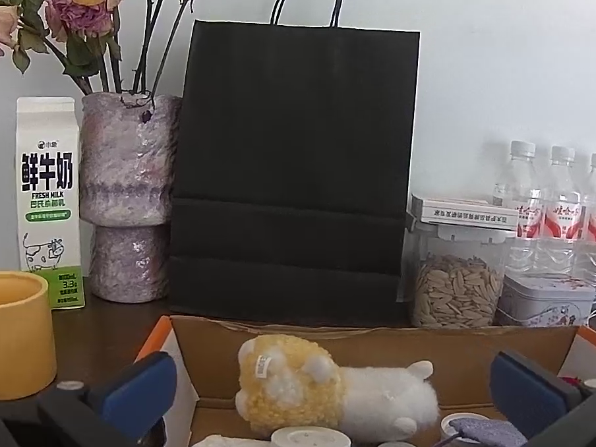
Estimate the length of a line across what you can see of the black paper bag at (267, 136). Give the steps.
True size: about 24.6 cm
Opposite edges: (180, 130), (410, 146)
Size in pixels = sqrt((410 - 180)^2 + (146 - 130)^2) = 231 px
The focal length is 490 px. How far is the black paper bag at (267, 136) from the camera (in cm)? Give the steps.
Distance from the camera = focal length * true size / size in pixels = 490 * 24.6 / 231 = 52.2 cm
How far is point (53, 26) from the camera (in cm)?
48.4
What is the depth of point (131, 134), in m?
0.489
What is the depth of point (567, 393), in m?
0.096
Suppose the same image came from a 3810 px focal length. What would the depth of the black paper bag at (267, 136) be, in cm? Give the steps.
Distance from the camera = focal length * true size / size in pixels = 3810 * 24.6 / 231 = 405.7 cm
